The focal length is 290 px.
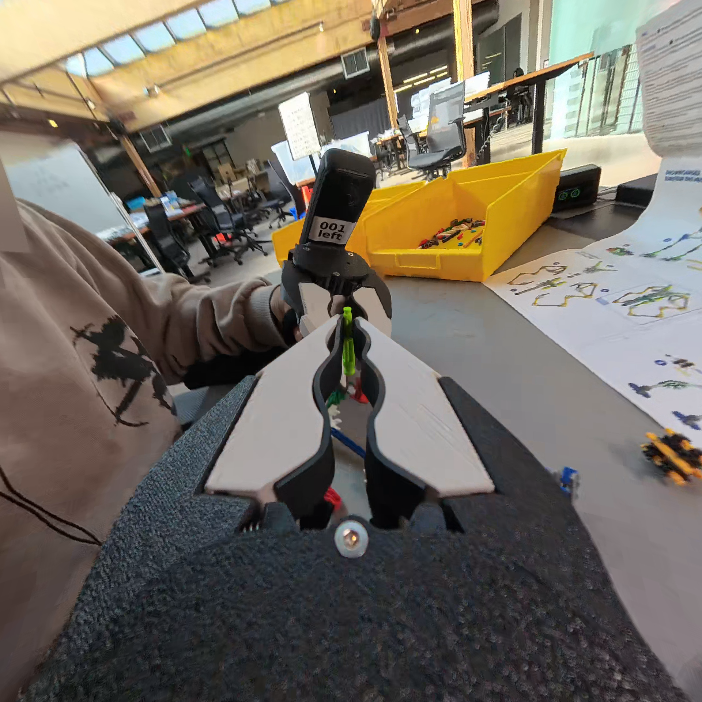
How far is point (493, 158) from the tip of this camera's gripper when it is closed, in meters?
5.575

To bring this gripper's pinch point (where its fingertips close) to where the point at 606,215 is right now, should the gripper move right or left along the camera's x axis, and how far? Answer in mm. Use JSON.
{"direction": "right", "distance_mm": 412}

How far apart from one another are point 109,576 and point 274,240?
66.6cm

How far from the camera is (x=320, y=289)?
244 millimetres

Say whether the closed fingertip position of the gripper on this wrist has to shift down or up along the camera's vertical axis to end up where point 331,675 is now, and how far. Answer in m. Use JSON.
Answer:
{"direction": "down", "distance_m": 0.057}

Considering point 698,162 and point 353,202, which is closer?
point 353,202

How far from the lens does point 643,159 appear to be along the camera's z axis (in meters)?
2.813

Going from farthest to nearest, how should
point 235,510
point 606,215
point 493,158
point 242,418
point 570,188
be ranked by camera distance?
point 493,158, point 570,188, point 606,215, point 242,418, point 235,510

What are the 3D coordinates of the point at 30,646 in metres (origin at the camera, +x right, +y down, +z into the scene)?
(-0.177, 0.163, 0.163)

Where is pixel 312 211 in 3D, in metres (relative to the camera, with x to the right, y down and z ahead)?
(-0.033, -0.119, 0.251)

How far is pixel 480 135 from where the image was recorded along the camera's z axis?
3562mm

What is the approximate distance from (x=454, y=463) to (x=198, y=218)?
520.2 cm

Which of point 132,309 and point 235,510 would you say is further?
point 132,309

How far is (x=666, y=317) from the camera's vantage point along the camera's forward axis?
0.868 ft

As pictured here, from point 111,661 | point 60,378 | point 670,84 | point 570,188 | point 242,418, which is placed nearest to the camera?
point 111,661

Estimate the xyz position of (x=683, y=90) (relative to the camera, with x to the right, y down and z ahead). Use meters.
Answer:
(0.326, -0.255, 0.289)

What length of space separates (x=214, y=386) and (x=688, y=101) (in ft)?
1.976

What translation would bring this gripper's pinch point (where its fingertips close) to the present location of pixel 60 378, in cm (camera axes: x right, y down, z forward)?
(-22.2, 3.5, 7.2)

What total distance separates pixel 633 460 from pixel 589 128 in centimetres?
628.3

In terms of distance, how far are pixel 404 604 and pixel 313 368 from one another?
0.068m

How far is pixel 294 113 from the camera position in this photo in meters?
1.953

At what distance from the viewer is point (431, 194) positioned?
0.587 m

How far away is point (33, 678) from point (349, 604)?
24.9 centimetres

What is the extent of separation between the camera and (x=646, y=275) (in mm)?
315

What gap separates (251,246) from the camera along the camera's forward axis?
4.274 metres

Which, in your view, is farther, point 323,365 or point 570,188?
point 570,188

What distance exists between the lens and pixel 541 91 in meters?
2.523
